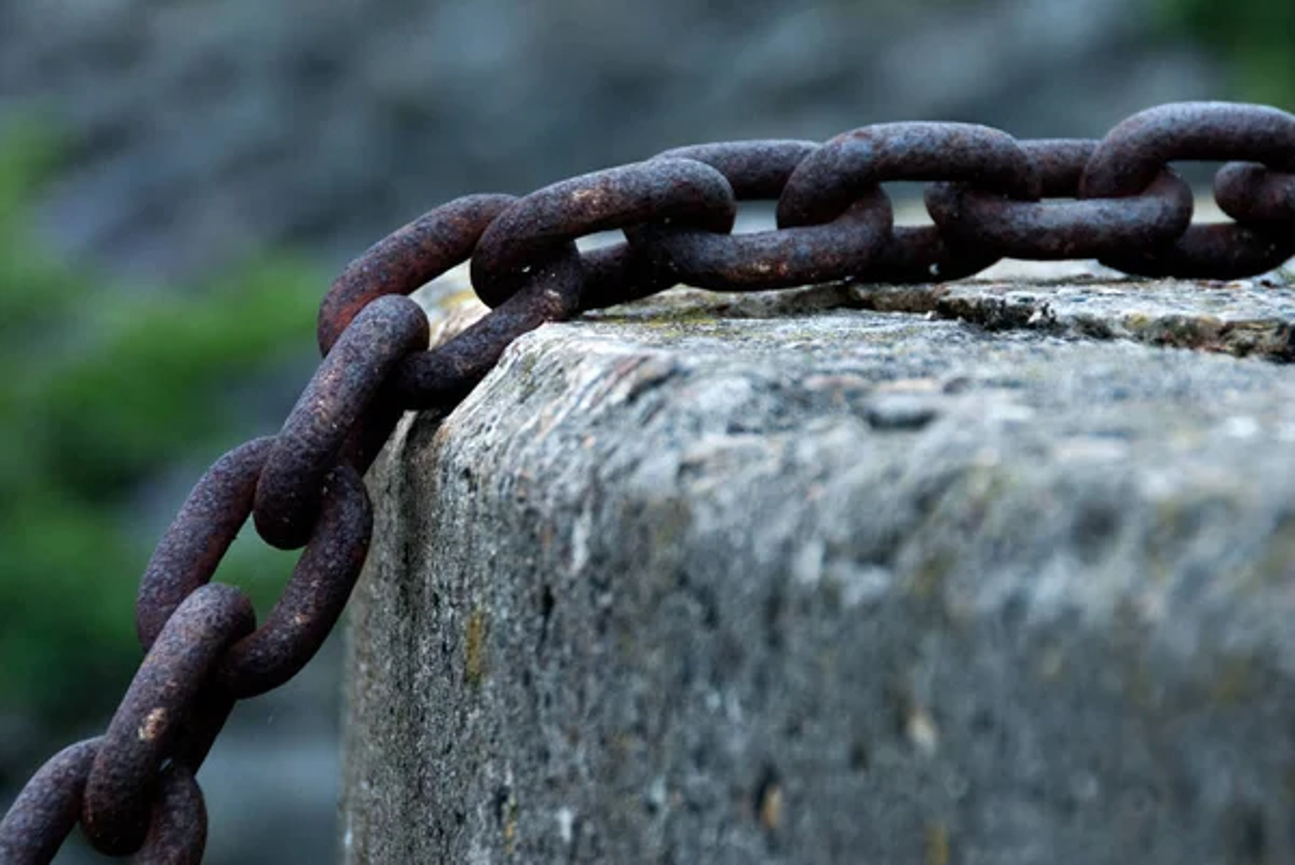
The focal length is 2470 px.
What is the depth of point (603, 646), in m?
0.669
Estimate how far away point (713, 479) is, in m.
0.642
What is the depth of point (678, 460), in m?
0.659
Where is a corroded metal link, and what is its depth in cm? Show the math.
Position in the image: (158, 715)
Edges: (93, 844), (221, 585)
Span in pixels = sqrt((221 - 93)**2 + (844 - 585)**2) = 289 px
True span ~ 9.0 cm
Depth = focal length * true span / span in pixels = 2470 * 9.0 / 289 = 76.9 cm
